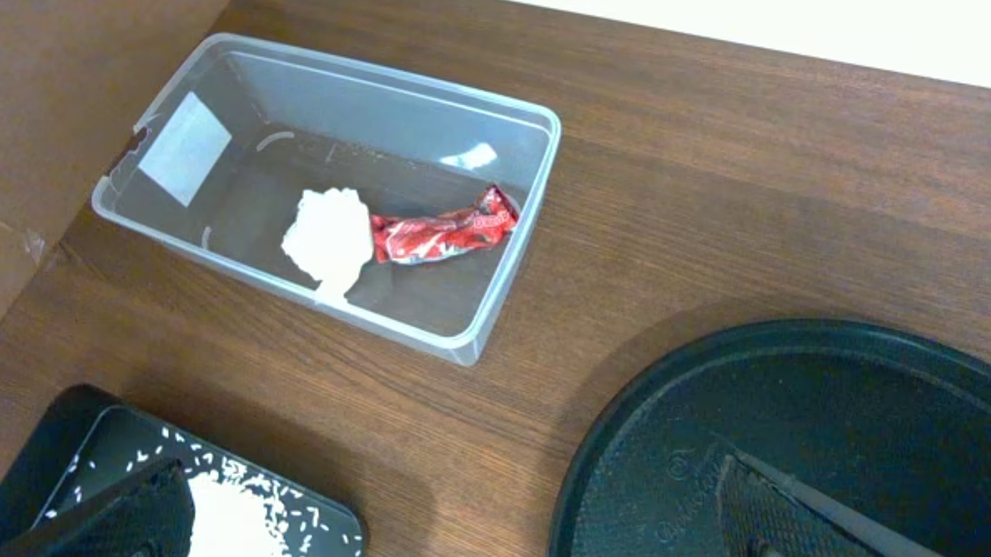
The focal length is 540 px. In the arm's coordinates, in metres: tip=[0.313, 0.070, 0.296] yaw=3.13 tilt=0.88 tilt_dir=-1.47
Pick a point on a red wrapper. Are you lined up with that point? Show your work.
Red wrapper: at (414, 239)
Where the gripper would land, going straight down: (516, 519)
Error right in the picture ≈ -0.074 m
Error up in the picture ≈ 0.206 m
Picture right, in the arm's axes = (cos(yaw), sin(yaw)) = (cos(3.13), sin(3.13)) = (-1.000, 0.012)
Picture up, in the arm's axes = (-sin(yaw), cos(yaw)) = (-0.012, -1.000)
Move = error right × picture right + error up × picture up = -0.074 × (-1.000, 0.012) + 0.206 × (-0.012, -1.000) = (0.072, -0.207) m
Goal = tip + move = (0.313, 0.070) + (0.072, -0.207) = (0.385, -0.137) m
Distance to move = √(0.072² + (-0.207)²) = 0.219 m
Lined up (within 0.02 m)? 0.219 ≥ 0.02, so no
